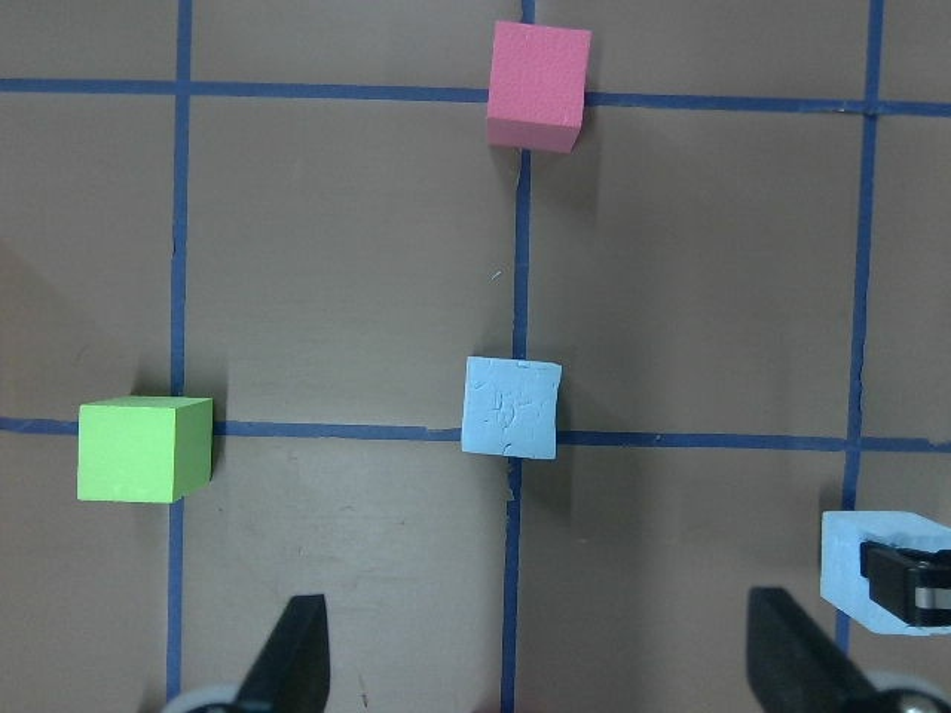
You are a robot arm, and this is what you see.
From the fingertips, the distance to the blue block @ (510, 392) comes to 27 cm.
